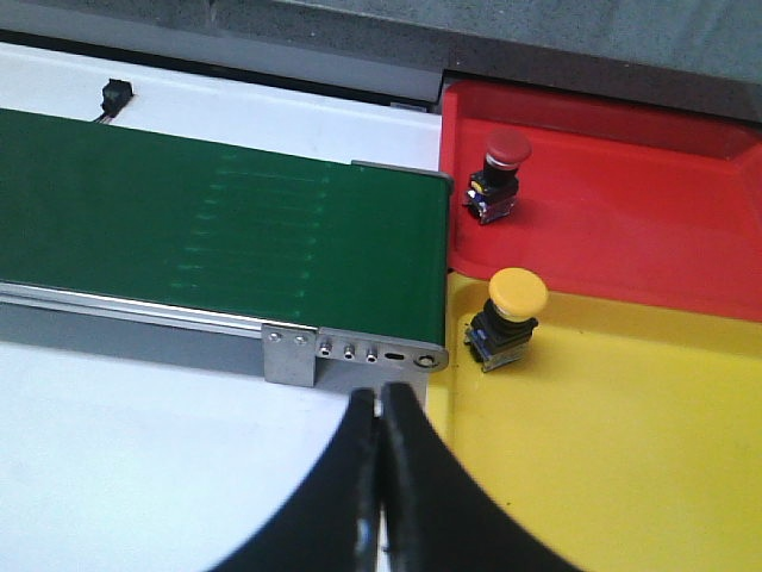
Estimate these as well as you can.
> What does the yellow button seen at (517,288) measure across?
3.6 centimeters
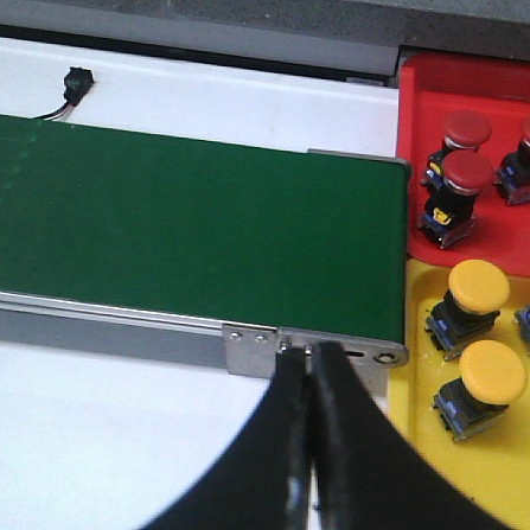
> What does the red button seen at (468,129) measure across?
3.5 centimeters
